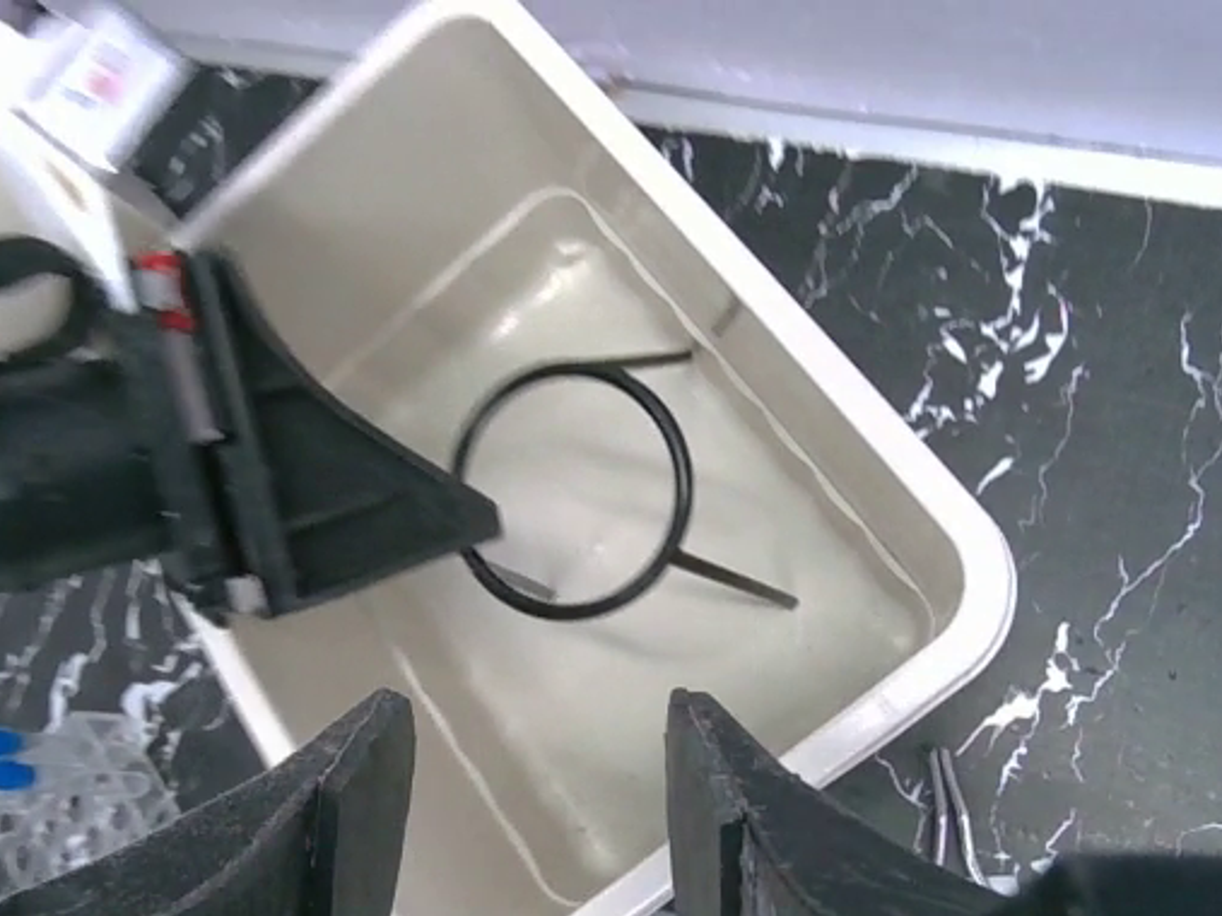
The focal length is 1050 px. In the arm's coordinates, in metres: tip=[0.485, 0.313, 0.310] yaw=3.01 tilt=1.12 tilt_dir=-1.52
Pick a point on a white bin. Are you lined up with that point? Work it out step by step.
White bin: at (461, 227)
Where the gripper would land, going straight down: (815, 776)
Error right in the picture ≈ -0.126 m
Error up in the picture ≈ 0.231 m
Picture right, in the arm's axes = (cos(yaw), sin(yaw)) = (cos(3.01), sin(3.01)) = (-0.991, 0.131)
Picture up, in the arm's axes = (-sin(yaw), cos(yaw)) = (-0.131, -0.991)
Move = error right × picture right + error up × picture up = -0.126 × (-0.991, 0.131) + 0.231 × (-0.131, -0.991) = (0.095, -0.245) m
Goal = tip + move = (0.485, 0.313) + (0.095, -0.245) = (0.580, 0.068) m
Length of the move = √(0.095² + (-0.245)²) = 0.263 m
Lined up (within 0.02 m)? 0.263 ≥ 0.02, so no
